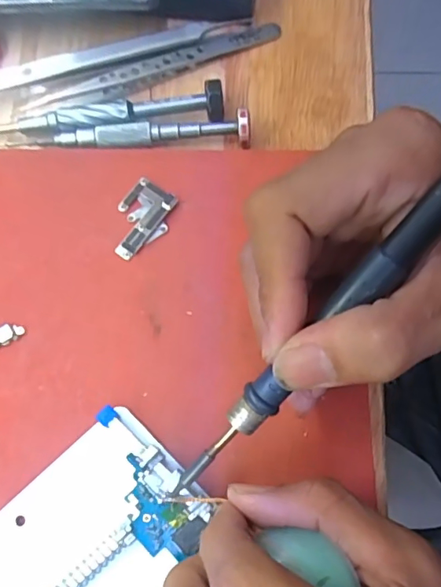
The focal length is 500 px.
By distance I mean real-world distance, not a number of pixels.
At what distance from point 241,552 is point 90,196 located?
175 mm

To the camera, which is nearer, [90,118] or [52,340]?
[52,340]

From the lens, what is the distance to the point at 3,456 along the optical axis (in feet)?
0.637

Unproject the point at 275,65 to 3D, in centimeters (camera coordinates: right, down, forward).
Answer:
(2.7, -11.1, 27.8)

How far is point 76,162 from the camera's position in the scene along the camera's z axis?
24.8 cm

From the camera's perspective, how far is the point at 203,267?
22.7 cm

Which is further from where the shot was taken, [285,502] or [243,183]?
[243,183]

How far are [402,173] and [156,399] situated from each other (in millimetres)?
124

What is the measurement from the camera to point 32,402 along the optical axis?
20.4 cm

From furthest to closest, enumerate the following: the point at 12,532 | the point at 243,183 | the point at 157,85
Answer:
the point at 157,85, the point at 243,183, the point at 12,532

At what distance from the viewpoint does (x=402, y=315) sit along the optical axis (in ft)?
0.465

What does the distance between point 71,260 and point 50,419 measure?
0.234 feet

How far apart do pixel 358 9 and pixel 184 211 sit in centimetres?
14.9

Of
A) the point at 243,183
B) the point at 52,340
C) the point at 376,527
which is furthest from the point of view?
the point at 243,183

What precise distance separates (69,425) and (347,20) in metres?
0.246

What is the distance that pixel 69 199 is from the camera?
240 millimetres

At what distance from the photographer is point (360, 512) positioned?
146mm

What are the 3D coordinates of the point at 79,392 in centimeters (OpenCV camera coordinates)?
(-6.0, 4.3, 20.7)

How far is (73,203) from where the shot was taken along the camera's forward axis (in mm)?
239

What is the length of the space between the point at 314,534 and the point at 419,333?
2.69 inches

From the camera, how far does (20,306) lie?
22.0 centimetres

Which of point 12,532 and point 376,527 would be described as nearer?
point 376,527

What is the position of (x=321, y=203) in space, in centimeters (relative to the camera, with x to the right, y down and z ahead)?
(2.8, -2.4, 14.9)
